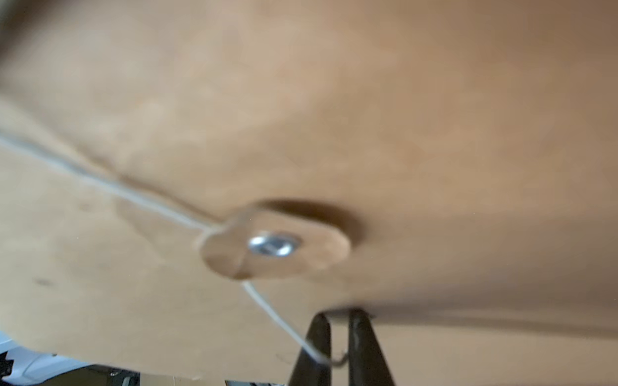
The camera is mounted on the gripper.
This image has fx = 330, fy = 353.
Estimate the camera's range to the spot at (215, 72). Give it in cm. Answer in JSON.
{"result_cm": 4.0}
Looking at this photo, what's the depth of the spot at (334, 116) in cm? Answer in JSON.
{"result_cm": 4.3}
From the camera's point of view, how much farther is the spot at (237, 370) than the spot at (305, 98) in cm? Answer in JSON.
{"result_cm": 10.7}
